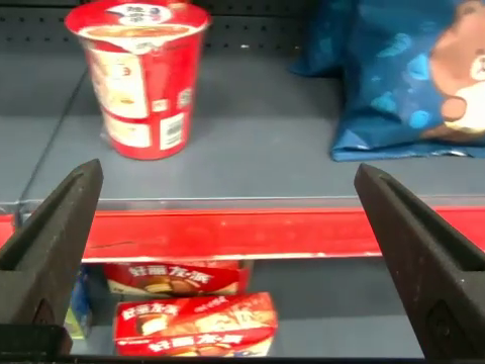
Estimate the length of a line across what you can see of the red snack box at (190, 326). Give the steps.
Physical size ≈ 23.3 cm
Opposite edges: (114, 330), (277, 323)
Size in pixels = √((277 − 114)² + (330 − 323)²) = 163 px
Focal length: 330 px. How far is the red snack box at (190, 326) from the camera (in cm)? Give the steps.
Depth = focal length × physical size ÷ size in pixels = 330 × 23.3 ÷ 163 = 47.2 cm
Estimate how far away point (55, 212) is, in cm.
9.4
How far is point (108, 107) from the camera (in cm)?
25.5
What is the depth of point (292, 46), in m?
0.504
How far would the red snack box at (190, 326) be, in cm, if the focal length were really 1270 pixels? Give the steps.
Depth = focal length × physical size ÷ size in pixels = 1270 × 23.3 ÷ 163 = 181.5 cm
